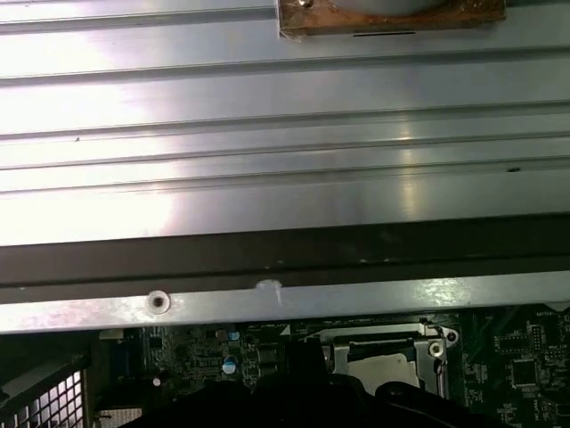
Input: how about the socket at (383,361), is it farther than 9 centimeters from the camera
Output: Yes
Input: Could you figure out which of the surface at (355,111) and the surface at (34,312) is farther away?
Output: The surface at (355,111)
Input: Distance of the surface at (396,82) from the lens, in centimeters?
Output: 25.0 centimeters
